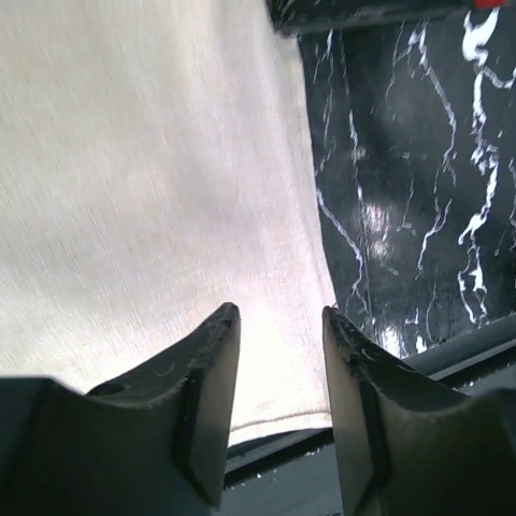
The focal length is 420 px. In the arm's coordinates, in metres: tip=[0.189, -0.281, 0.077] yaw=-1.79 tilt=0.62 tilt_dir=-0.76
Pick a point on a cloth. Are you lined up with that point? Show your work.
Cloth: at (128, 167)
Where the gripper would land if it went straight down: (239, 259)
Gap right in the image ~ -0.046 m
Gap up in the image ~ 0.047 m
Image right, in the arm's axes = (cos(yaw), sin(yaw)) = (cos(-1.79), sin(-1.79)) = (-0.217, -0.976)
Image up, in the arm's axes = (-sin(yaw), cos(yaw)) = (0.976, -0.217)
Move = gap right * image right + gap up * image up = -0.046 * (-0.217, -0.976) + 0.047 * (0.976, -0.217) = (0.056, 0.035) m
Target = tip + move = (0.189, -0.281) + (0.056, 0.035) = (0.245, -0.246) m
Length of the move = sqrt(0.056**2 + 0.035**2) = 0.066 m
Lined up (within 0.02 m)? 0.066 >= 0.02, so no
